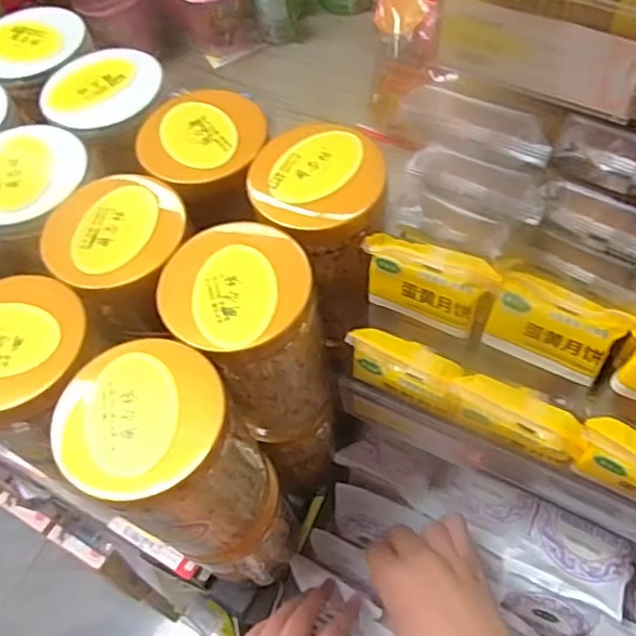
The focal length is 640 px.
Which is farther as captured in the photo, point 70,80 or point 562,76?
point 70,80

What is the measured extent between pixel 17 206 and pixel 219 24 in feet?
1.68

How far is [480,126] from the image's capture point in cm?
33.3

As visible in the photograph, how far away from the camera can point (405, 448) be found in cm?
50.6

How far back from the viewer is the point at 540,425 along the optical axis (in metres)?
0.33

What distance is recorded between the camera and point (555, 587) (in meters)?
0.46

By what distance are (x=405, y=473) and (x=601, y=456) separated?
210 mm

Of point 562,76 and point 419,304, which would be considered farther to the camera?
point 419,304

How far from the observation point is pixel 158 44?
0.84 m

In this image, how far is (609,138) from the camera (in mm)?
306

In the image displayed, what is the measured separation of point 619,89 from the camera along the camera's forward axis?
0.909ft

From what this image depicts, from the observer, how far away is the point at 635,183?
0.31 m

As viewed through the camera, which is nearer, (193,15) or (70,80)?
(70,80)

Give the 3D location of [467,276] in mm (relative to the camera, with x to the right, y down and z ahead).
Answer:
(82, -23, 344)

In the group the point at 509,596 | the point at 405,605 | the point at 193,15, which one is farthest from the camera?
the point at 193,15

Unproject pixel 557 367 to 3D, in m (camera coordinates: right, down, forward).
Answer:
(0.136, 0.028, 0.351)

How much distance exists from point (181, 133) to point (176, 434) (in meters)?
0.20

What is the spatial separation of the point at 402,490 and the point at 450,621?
13.4 centimetres

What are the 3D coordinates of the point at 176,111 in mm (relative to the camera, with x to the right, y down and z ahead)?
(-90, -133, 415)

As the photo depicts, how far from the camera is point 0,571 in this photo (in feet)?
4.86

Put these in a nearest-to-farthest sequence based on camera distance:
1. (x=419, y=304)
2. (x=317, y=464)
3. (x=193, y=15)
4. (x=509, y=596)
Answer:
(x=419, y=304) → (x=509, y=596) → (x=317, y=464) → (x=193, y=15)

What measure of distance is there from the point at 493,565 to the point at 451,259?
0.26 m

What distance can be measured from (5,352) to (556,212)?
29.9cm
